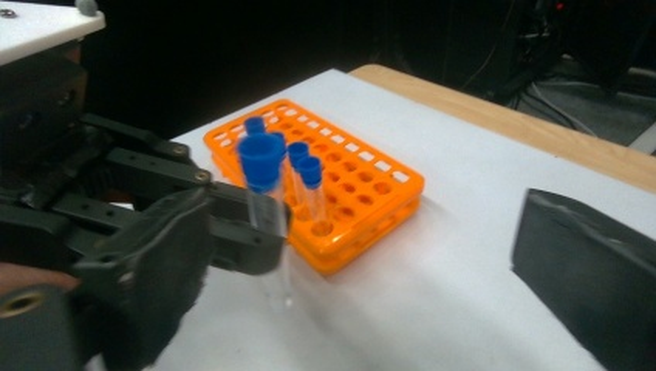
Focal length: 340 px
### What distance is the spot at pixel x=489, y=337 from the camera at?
Roughly 9.4 inches from the viewpoint.

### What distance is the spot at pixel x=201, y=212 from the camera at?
Roughly 3.2 inches from the viewpoint.

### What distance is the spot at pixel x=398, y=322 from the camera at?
Roughly 10.0 inches from the viewpoint.

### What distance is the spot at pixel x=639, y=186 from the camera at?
Roughly 13.9 inches from the viewpoint.

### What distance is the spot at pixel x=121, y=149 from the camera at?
Roughly 6.3 inches from the viewpoint.

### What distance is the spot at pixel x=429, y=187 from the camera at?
Roughly 14.2 inches from the viewpoint.

